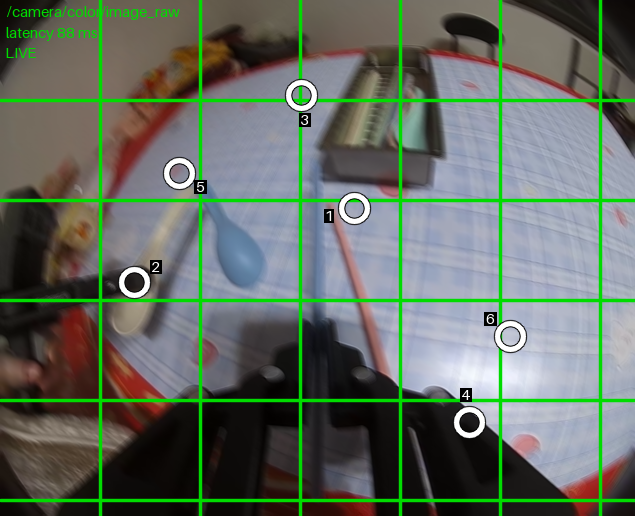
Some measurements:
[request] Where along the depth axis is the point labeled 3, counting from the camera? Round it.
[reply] 31 cm
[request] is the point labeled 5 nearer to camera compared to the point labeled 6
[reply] no
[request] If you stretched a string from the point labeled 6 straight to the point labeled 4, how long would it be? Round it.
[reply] 11 cm
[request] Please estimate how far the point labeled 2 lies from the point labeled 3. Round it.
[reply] 34 cm
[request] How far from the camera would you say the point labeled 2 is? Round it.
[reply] 16 cm
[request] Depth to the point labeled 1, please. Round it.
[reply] 19 cm
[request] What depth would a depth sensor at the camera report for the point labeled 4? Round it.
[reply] 5 cm
